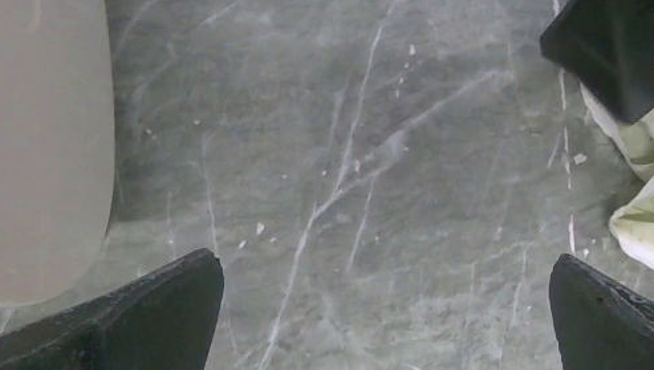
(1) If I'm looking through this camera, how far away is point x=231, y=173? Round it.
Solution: 0.34m.
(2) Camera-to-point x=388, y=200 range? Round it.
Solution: 0.34m.
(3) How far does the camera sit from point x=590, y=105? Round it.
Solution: 0.36m.
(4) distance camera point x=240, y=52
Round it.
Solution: 0.35m.
